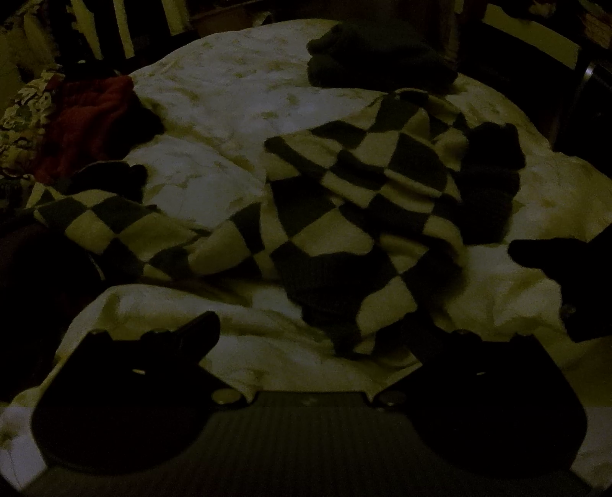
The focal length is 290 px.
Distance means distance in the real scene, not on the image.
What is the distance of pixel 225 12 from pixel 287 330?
185.0cm

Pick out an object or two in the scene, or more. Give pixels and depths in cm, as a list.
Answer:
- cloth-covered round table (236,87): 52.3 cm
- black-and-cream checkered sweater (345,214): 25.2 cm
- red garment (87,117): 37.7 cm
- dark folded garment (375,57): 36.7 cm

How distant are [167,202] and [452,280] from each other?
362 mm

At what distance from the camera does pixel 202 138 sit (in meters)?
0.45

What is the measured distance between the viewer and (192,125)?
1.539 ft

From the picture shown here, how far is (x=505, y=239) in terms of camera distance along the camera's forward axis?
8.50 inches

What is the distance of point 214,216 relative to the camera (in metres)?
0.35

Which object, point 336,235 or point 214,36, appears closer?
point 336,235

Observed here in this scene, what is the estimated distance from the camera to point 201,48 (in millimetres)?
735

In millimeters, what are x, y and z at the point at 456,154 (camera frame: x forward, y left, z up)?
(242, -142, 93)

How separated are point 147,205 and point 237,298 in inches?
8.01

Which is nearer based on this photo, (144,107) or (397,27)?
(397,27)

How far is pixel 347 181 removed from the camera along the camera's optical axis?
0.25 m

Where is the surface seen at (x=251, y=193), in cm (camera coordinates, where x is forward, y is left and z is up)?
(37.1, 8.0, 7.6)

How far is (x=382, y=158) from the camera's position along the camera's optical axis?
235mm

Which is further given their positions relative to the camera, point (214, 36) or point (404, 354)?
point (214, 36)

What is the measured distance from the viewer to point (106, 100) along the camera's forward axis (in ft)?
1.36

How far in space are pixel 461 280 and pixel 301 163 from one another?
18.5cm
